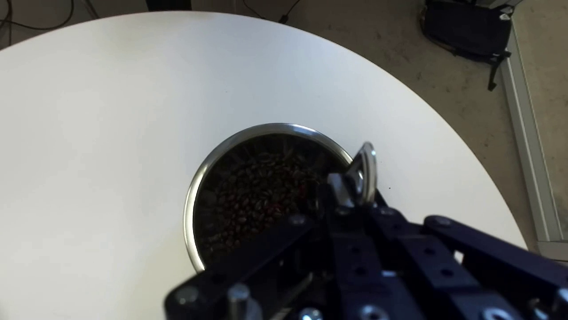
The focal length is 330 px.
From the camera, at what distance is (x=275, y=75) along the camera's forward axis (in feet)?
1.466

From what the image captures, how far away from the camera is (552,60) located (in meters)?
1.489

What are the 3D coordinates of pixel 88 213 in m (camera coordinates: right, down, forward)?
(-0.223, 0.062, 0.373)

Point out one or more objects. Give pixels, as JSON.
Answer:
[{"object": "silver bowl", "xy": [190, 217]}]

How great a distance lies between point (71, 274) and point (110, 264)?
0.131ft

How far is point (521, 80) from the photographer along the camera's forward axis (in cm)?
144.6

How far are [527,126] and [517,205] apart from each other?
341 millimetres

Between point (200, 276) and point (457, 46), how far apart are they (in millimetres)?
1611

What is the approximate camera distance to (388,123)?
46.5cm

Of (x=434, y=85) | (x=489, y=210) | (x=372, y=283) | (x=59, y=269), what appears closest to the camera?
(x=372, y=283)

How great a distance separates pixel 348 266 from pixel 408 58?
58.70 inches

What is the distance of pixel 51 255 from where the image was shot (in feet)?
1.175

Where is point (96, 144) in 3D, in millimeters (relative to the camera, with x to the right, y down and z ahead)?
(-223, -18, 389)

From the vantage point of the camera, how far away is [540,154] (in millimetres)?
1389

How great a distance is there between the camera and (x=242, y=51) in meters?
0.445

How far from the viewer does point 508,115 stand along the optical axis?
1450 mm

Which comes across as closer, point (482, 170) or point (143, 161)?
point (143, 161)

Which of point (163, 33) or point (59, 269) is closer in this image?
point (59, 269)
